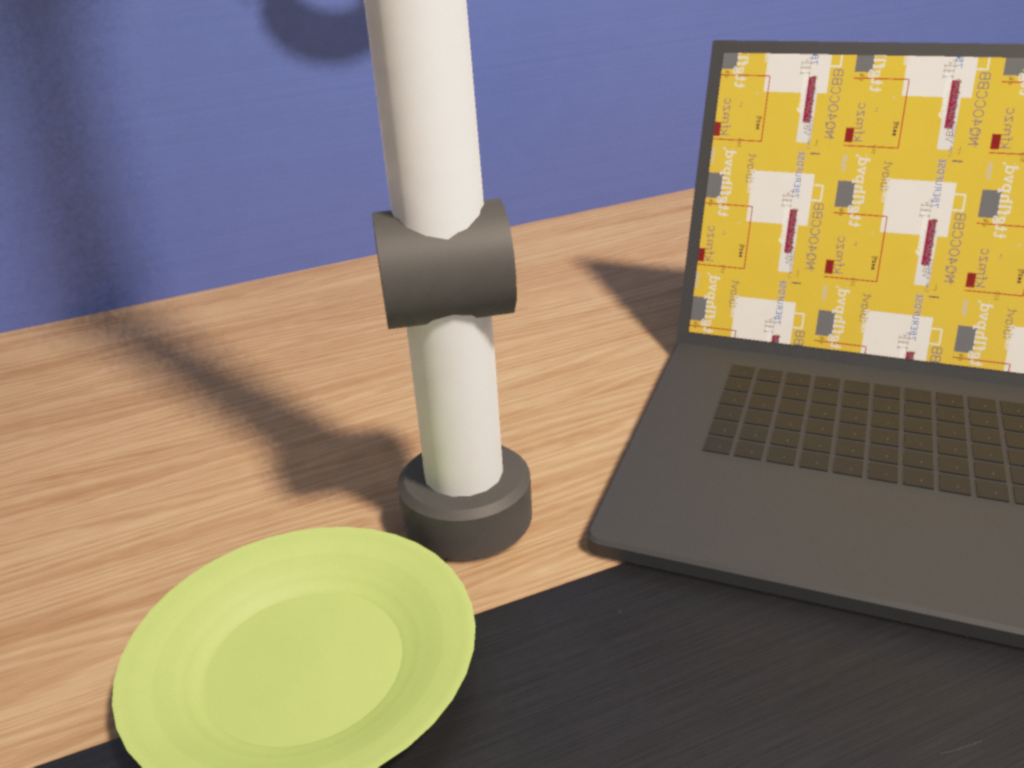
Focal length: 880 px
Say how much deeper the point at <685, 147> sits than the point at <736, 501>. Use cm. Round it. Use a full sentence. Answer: The additional distance from the camera to the point at <685, 147>, beyond the point at <736, 501>, is 48 cm.
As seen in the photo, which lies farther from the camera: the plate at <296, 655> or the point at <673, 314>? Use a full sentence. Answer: Between the plate at <296, 655> and the point at <673, 314>, the one lying at greater depth is the point at <673, 314>.
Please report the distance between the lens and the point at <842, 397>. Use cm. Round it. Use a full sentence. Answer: The point at <842, 397> appears at a camera distance of 58 cm.
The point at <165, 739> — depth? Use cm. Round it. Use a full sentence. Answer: The camera's distance to the point at <165, 739> comes out to 38 cm.
